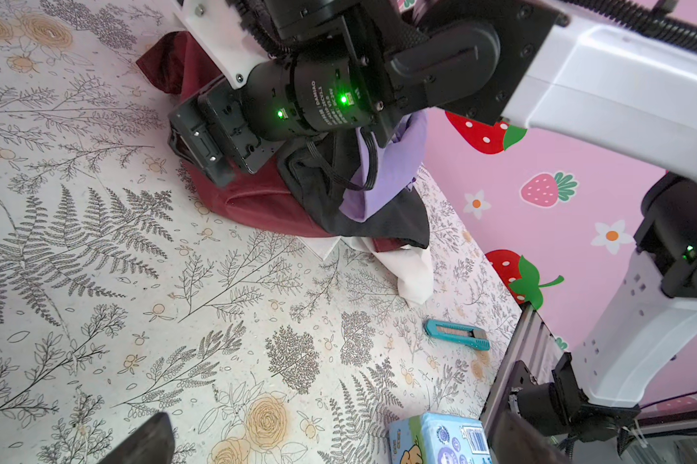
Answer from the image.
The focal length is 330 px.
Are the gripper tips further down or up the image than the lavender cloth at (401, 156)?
down
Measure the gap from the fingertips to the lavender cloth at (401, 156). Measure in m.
0.314
